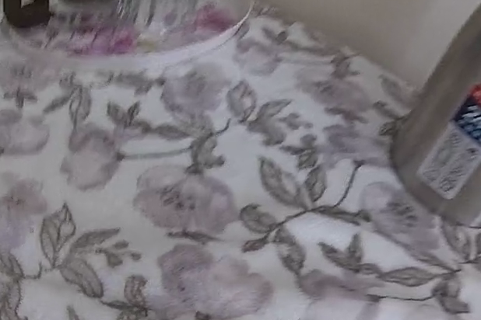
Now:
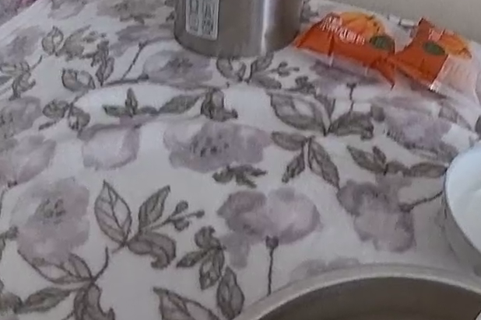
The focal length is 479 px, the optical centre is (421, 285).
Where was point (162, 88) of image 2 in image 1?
[392, 246]
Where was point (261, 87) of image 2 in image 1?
out of view
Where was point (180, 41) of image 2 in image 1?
[400, 176]
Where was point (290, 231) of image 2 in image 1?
out of view
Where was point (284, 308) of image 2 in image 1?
out of view
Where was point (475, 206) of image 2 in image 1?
out of view
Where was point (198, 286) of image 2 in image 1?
out of view
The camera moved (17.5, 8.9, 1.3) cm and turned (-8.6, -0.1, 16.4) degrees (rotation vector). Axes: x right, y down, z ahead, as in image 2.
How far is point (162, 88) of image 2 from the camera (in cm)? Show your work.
In image 1: (392, 246)
Lens distortion: too large to triangulate
Estimated depth ~ 32.4 cm
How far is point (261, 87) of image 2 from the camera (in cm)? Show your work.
In image 1: out of view, so can't triangulate
Estimated depth ~ 35.6 cm
